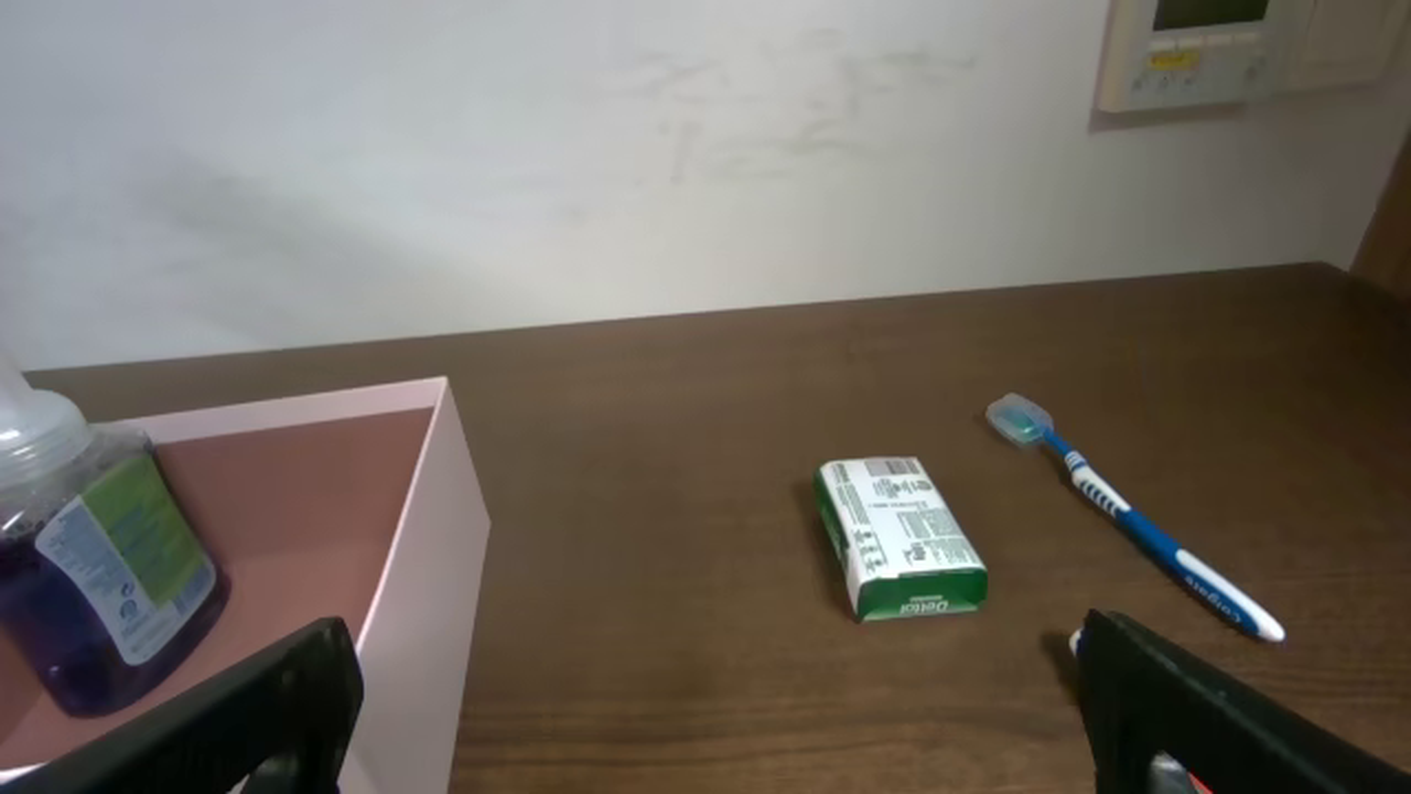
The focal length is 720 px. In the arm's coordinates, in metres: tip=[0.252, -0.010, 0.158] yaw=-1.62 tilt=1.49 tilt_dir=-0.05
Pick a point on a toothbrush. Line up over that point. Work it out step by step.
Toothbrush: pixel (1021, 420)
Going straight down, the gripper lands: below the image
Offset right in the image: about 0.178 m
Offset up in the image: about 0.295 m
Image right, in the arm's axes = (cos(yaw), sin(yaw)) = (cos(-1.62), sin(-1.62)) = (-0.049, -0.999)
Image up, in the arm's axes = (-sin(yaw), cos(yaw)) = (0.999, -0.049)
Move = offset right * image right + offset up * image up = 0.178 * (-0.049, -0.999) + 0.295 * (0.999, -0.049) = (0.286, -0.192) m
New position = tip + move = (0.252, -0.010) + (0.286, -0.192) = (0.538, -0.202) m
Distance to move = sqrt(0.286^2 + (-0.192)^2) = 0.344 m
Lined up to begin with (within 0.02 m)? 0.344 >= 0.02, so no
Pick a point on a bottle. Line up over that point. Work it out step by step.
Bottle: pixel (115, 585)
Going straight down, the gripper lands: below the image
Offset right in the image: about -0.249 m
Offset up in the image: about 0.148 m
Image right, in the arm's axes = (cos(yaw), sin(yaw)) = (cos(-1.62), sin(-1.62)) = (-0.049, -0.999)
Image up, in the arm's axes = (-sin(yaw), cos(yaw)) = (0.999, -0.049)
Move = offset right * image right + offset up * image up = -0.249 * (-0.049, -0.999) + 0.148 * (0.999, -0.049) = (0.160, 0.241) m
New position = tip + move = (0.252, -0.010) + (0.160, 0.241) = (0.412, 0.231) m
Distance to move = sqrt(0.160^2 + 0.241^2) = 0.289 m
Lined up to begin with (within 0.02 m)? 0.289 >= 0.02, so no
